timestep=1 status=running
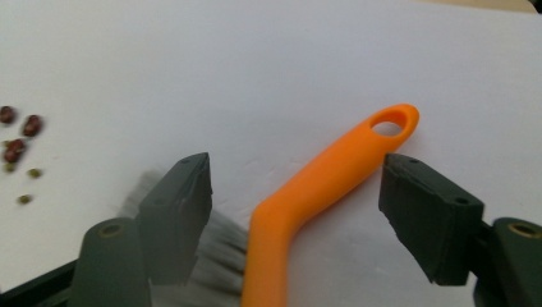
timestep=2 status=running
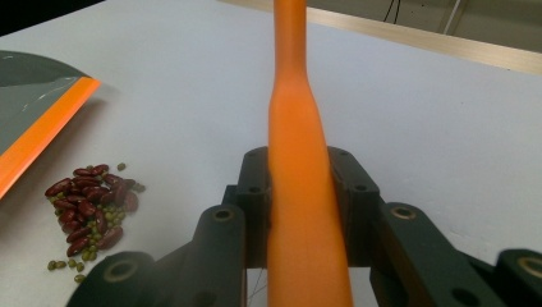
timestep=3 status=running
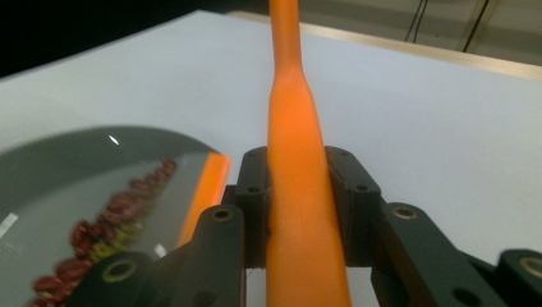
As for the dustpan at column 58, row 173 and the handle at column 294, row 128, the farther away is the dustpan.
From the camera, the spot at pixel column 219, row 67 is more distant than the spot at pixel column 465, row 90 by 2.2 inches.
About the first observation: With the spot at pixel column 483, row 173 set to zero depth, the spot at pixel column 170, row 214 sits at -3.3 inches.
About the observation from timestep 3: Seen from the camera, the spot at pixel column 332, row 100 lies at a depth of 11.0 inches.
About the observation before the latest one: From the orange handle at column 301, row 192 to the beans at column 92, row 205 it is 6.2 inches.
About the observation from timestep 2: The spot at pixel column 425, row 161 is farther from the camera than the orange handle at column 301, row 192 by 4.6 inches.
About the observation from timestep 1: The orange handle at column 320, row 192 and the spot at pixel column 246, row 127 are 2.6 inches apart.
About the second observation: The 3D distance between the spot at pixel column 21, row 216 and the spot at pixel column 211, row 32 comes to 11.5 inches.
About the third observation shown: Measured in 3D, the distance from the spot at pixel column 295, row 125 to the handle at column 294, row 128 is 0.1 inches.
